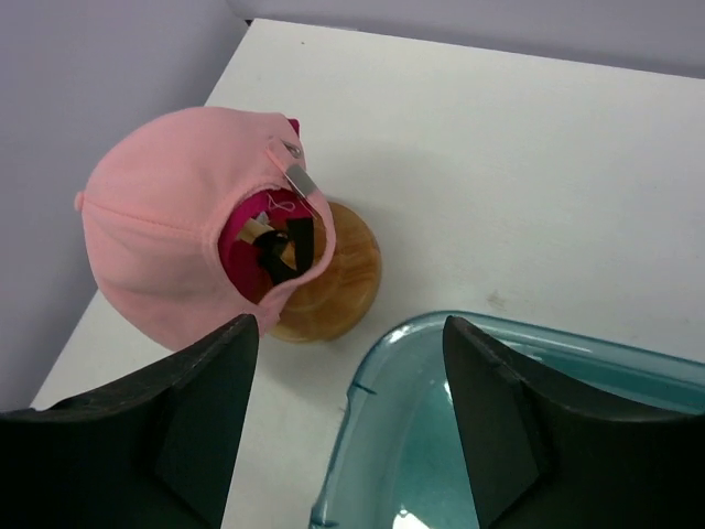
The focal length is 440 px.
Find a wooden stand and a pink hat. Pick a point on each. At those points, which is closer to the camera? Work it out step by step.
Wooden stand: pixel (328, 305), depth ≈ 42.7 cm
Pink hat: pixel (165, 204), depth ≈ 24.7 cm
Comparison: 24.7 < 42.7
Closer to the camera: pink hat
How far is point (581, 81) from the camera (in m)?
0.421
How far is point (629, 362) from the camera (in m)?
0.268
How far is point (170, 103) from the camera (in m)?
0.630
